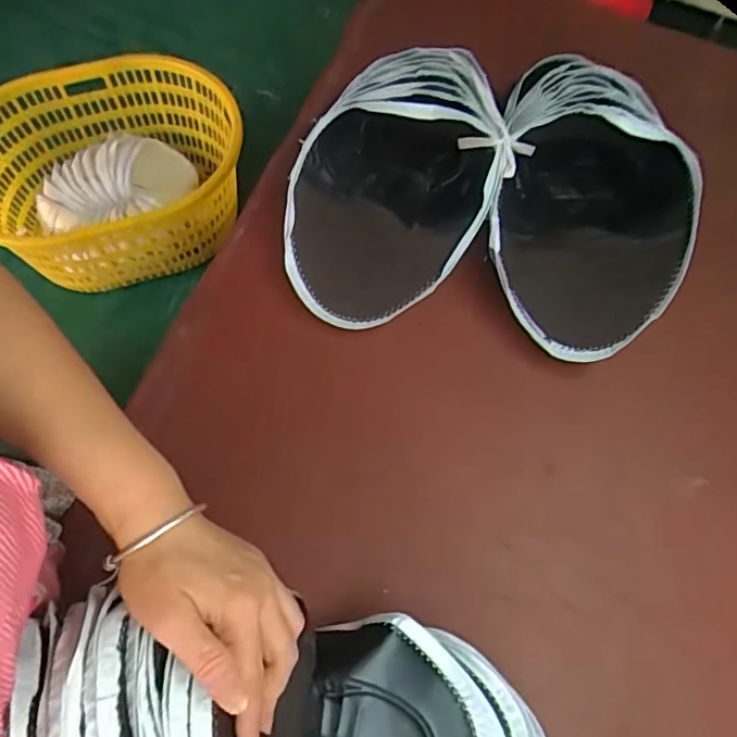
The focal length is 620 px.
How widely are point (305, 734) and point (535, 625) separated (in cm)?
22.9

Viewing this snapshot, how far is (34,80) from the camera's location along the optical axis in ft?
4.037

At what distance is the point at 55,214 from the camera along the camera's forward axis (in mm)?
1435

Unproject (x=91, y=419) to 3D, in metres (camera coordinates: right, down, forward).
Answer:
(-0.175, 0.032, 0.391)

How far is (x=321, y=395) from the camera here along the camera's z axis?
624 mm

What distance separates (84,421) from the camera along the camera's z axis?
38.7 cm

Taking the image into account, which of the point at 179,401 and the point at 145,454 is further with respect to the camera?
the point at 179,401

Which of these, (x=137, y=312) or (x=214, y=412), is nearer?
(x=214, y=412)

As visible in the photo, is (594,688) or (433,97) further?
(433,97)

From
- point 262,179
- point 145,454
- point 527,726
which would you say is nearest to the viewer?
point 145,454

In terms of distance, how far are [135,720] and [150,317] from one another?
1.189 metres

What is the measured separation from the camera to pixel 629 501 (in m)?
0.593

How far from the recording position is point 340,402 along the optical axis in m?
0.621

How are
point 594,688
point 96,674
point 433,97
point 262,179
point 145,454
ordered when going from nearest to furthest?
point 96,674 → point 145,454 → point 594,688 → point 433,97 → point 262,179

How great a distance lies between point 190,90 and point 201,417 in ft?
3.311

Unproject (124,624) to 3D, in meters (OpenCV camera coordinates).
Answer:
(-0.145, 0.152, 0.366)

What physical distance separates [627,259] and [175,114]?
1.174 meters

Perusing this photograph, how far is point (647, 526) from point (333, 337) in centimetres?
36.1

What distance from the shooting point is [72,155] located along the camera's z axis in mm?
1440

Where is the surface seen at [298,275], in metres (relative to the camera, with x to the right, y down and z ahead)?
(-0.073, -0.097, 0.647)

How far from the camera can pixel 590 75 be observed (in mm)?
623

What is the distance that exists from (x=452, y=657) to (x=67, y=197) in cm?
134.5

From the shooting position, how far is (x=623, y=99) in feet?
1.996
